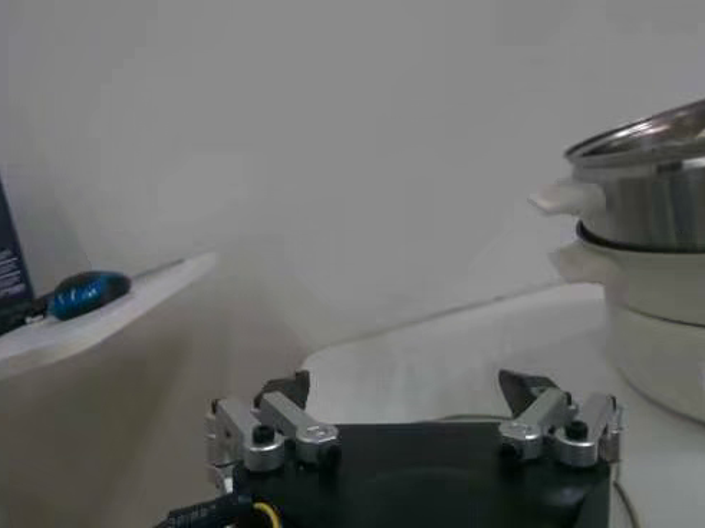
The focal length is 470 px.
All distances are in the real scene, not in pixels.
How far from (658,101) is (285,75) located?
0.53 metres

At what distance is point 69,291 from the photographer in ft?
1.59

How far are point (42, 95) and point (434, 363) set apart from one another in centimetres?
70.8

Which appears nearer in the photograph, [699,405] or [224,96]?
[699,405]

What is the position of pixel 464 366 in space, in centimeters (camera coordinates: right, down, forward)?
(13.5, 12.3, 55.8)

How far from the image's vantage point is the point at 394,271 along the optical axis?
0.74 metres

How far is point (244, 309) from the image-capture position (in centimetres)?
78.3

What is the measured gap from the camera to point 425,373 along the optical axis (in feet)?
1.89

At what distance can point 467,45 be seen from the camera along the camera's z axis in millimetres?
647

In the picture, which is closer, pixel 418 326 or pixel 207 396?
pixel 418 326

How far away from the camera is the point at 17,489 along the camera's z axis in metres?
0.92

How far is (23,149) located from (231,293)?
0.39 m

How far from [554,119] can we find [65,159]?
74.6 centimetres

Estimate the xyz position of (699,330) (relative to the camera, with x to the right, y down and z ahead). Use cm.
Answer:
(24.0, 4.6, 30.8)

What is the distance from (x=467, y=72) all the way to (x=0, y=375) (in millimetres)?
628

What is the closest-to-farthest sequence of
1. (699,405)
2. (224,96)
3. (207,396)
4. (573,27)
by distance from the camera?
1. (699,405)
2. (573,27)
3. (224,96)
4. (207,396)

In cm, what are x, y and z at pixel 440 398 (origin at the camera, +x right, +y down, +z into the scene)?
(9.6, 14.6, 50.9)

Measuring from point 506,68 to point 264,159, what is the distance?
0.37 m

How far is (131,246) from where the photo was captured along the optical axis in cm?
78.2

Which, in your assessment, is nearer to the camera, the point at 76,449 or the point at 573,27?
the point at 573,27

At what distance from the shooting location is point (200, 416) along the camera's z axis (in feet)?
2.75

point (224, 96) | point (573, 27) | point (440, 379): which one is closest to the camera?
point (440, 379)

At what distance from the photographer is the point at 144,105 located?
2.385 feet
